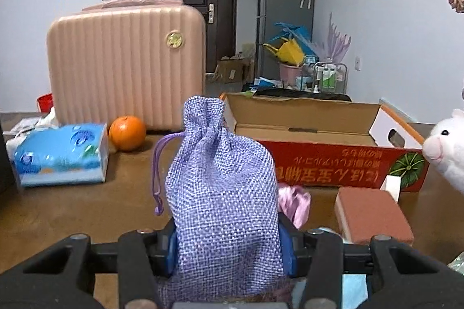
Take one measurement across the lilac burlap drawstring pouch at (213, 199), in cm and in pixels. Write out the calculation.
Physical size: about 5.0 cm
Opposite edges: (167, 202), (278, 196)
Apparent size = sqrt((278 - 167)^2 + (202 - 196)^2) = 111 px
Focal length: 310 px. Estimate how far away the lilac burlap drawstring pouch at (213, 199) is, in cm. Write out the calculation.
Depth = focal length * physical size / apparent size = 310 * 5.0 / 111 = 14.0 cm
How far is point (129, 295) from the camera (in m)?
0.06
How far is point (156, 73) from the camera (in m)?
0.52
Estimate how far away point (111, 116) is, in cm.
54.5
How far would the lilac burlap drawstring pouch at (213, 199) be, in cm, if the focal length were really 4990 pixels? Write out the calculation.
Depth = focal length * physical size / apparent size = 4990 * 5.0 / 111 = 224.8 cm
